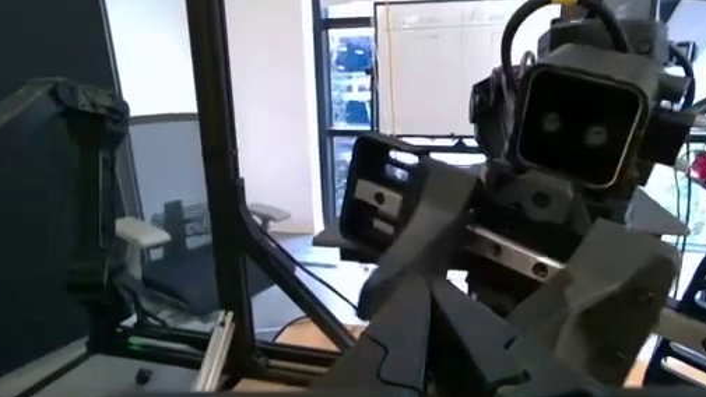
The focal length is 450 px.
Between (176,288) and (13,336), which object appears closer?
(176,288)

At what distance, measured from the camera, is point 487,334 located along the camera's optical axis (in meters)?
0.072

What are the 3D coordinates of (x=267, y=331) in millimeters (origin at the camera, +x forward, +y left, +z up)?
(771, 143, -226)

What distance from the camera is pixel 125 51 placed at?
2.495 metres

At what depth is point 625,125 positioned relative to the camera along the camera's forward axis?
17.2 cm

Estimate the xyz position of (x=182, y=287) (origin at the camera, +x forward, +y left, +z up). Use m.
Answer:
(1.745, 0.637, -0.335)

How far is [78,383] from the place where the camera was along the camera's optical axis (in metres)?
2.070

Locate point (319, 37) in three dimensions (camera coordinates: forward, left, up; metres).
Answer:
(3.710, 0.259, 1.284)

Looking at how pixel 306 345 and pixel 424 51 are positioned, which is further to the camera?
pixel 424 51

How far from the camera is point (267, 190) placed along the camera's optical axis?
3.832 m

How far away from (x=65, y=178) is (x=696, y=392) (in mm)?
2647

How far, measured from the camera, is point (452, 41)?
116.98 inches

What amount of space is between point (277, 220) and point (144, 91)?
1.181 m

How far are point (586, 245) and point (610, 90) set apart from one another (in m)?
0.063

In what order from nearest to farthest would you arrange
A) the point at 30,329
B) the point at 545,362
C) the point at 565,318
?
the point at 545,362
the point at 565,318
the point at 30,329

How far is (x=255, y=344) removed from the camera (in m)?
0.665

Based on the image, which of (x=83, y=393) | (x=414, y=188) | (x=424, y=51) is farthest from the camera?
(x=424, y=51)

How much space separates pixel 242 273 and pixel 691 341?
1.798 ft

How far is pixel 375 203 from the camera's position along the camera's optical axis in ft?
0.736

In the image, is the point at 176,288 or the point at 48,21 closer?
the point at 176,288

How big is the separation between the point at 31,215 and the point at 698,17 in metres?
3.688

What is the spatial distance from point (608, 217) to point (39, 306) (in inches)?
102.23

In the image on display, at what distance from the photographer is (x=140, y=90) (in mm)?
2572
